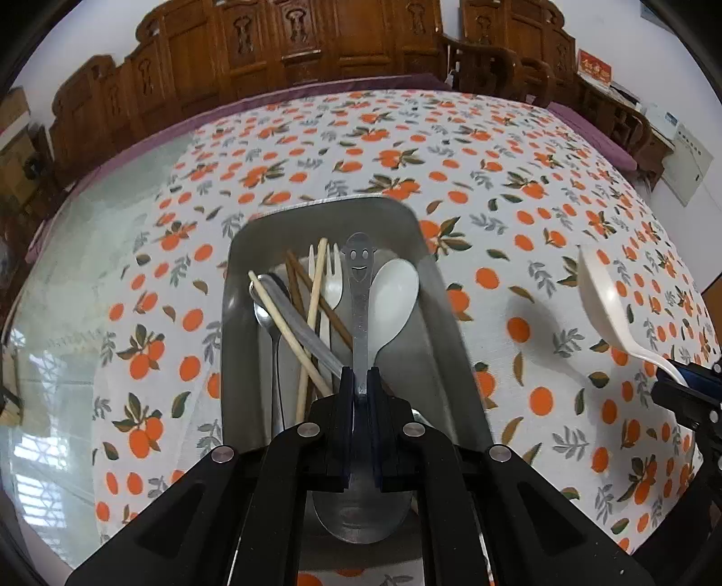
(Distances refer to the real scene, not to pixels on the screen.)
### How far is point (449, 222) from point (528, 492)? Roughly is fine.
0.23 m.

### When you look at this photo, can you tell me which of the two, point (131, 242) or point (569, 287), is positioned farther away from the camera that took it?
Point (131, 242).

### What's the z-distance of point (528, 492) from the camera? Roughly is fine.
0.05 m.

